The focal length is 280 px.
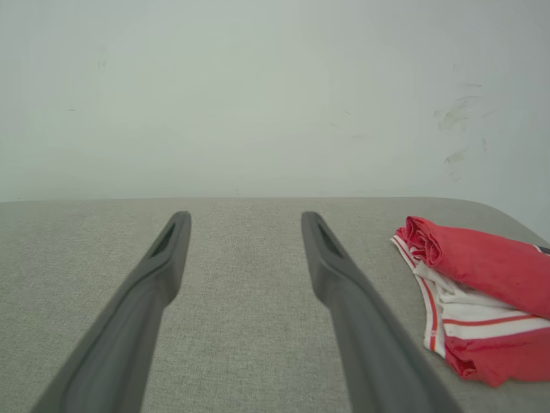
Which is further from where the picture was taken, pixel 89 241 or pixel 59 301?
pixel 89 241

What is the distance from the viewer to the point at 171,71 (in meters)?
0.566

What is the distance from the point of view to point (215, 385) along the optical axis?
20.4cm

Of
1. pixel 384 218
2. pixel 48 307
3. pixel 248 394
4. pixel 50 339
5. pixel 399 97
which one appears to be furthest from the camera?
pixel 399 97

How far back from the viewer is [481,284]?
24.4 cm

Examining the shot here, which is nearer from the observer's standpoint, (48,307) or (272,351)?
(272,351)

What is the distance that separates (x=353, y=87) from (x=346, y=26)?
0.109 metres

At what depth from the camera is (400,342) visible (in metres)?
0.065

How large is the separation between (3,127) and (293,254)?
2.692ft

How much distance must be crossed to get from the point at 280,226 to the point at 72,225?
12.83 inches

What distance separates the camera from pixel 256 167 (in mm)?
651

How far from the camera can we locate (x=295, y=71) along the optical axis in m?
0.563

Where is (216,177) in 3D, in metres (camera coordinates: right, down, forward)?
(-0.141, -0.071, 0.664)

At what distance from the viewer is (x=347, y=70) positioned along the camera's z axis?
22.08 inches

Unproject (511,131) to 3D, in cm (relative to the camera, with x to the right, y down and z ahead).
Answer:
(47.5, -15.2, 60.0)

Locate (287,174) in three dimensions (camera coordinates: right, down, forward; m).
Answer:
(0.028, -0.077, 0.656)

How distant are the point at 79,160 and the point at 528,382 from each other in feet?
2.797

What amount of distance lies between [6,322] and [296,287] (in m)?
0.290

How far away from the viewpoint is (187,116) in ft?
1.985

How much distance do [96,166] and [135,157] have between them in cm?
11.6

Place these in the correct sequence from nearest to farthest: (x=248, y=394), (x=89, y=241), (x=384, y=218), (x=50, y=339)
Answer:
(x=248, y=394) → (x=50, y=339) → (x=89, y=241) → (x=384, y=218)

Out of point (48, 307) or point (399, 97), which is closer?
point (48, 307)

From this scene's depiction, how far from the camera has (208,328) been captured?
0.243m
